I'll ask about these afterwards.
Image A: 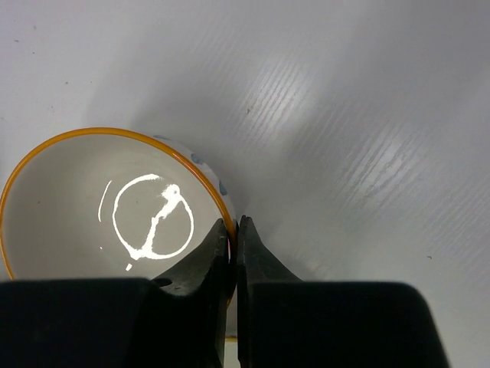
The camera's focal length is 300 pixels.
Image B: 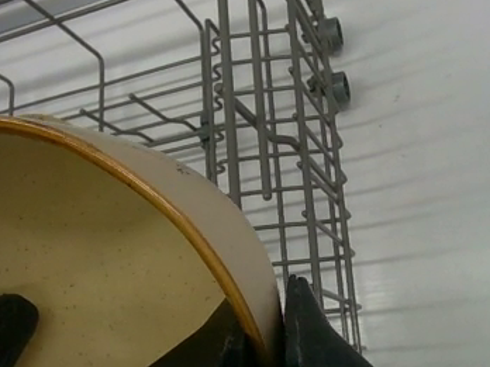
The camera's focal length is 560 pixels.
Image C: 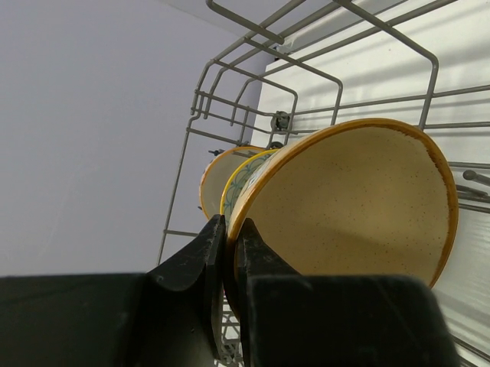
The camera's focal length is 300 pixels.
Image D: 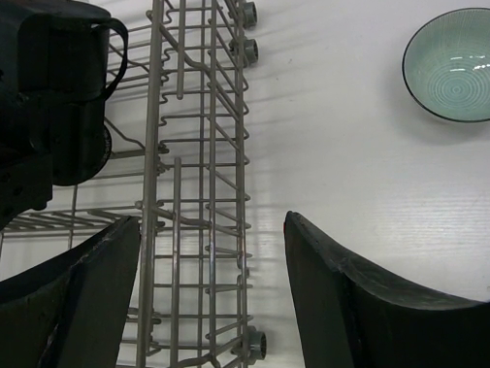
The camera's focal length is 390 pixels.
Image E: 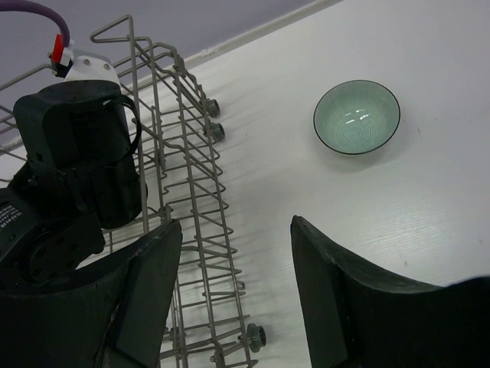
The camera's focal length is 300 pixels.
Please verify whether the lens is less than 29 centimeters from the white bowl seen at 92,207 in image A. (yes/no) yes
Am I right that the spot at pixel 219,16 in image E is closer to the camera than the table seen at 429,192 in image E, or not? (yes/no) no
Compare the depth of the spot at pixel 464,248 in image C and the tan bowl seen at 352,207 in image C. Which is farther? The spot at pixel 464,248 in image C is more distant.
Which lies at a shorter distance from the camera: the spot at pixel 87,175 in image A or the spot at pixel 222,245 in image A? Pretty sure it's the spot at pixel 222,245 in image A.
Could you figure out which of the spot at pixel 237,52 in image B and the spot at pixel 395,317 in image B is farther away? That's the spot at pixel 237,52 in image B.
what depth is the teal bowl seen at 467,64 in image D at Depth: 37 centimeters.
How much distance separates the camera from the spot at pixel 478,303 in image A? It's roughly 17 centimeters from the lens.
